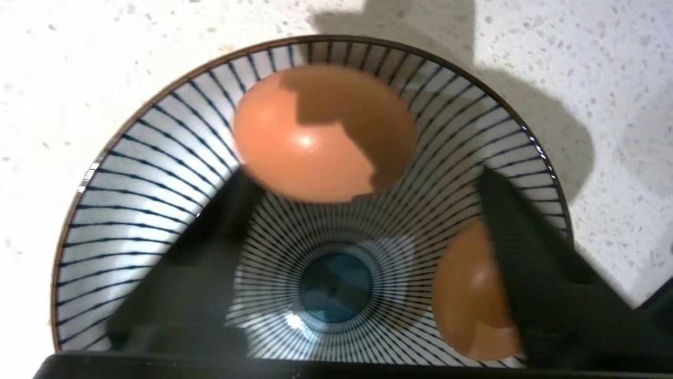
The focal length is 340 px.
[request] Depth estimate for point (154,287), please. Round it.
[reply] Somewhere near 7 centimetres.
[request] Tell me the distance from the viewpoint to point (89,78). Round it.
[reply] Somewhere near 12 centimetres.
[request] From the camera's point of view, is point (419,286) more than 9.4 centimetres away? True or false?
[reply] true
[request] I'd like to know which is nearer the camera: point (630,179) or point (440,32).
[reply] Point (440,32), by the look of it.
[request] If you measured straight from point (630,179) to point (89,78) with a ruler, what would you get? Round it.
[reply] Close to 24 centimetres.
[request] distance camera point (328,336)
Round it.
[reply] Somewhere near 14 centimetres.
[request] How far from the camera would you say point (478,26) is? Round it.
[reply] Around 14 centimetres.
[request] Work out how far point (478,26) is from point (440,32). Round it.
[reply] It comes to 2 centimetres.
